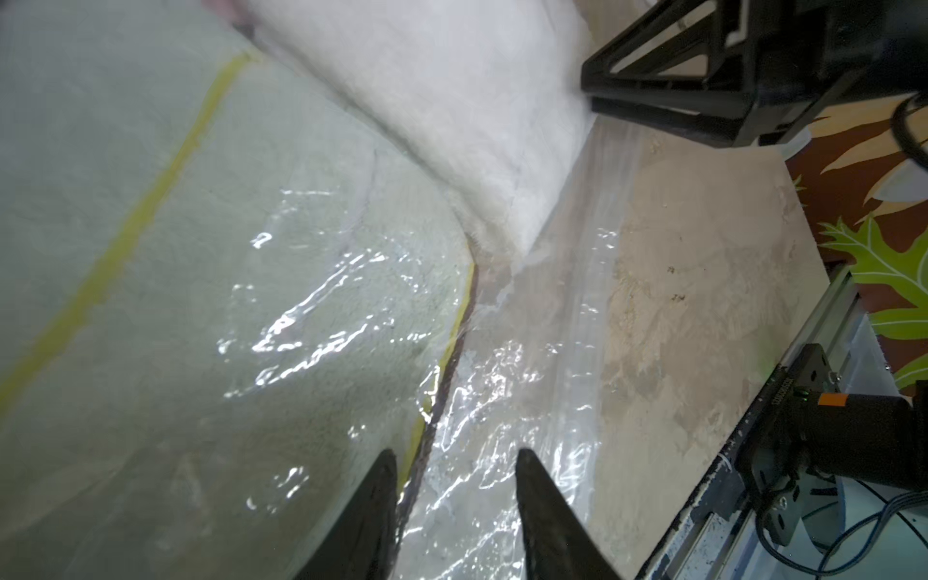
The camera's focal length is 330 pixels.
Input: Is the pale green towel near (200, 251) leftwards compared to the claw? (Y/N)
Output: Y.
Input: Up or down, in the image from the gripper's camera, to point the fingers at the pale green towel near (200, 251)? Answer in a sentence.
Output: Shift up, then it points at the pale green towel near (200, 251).
Input: fingertips to the pale green towel near (200, 251), forward component along the tool axis only? Tell me briefly.
Output: 0.021 metres in the pointing direction.
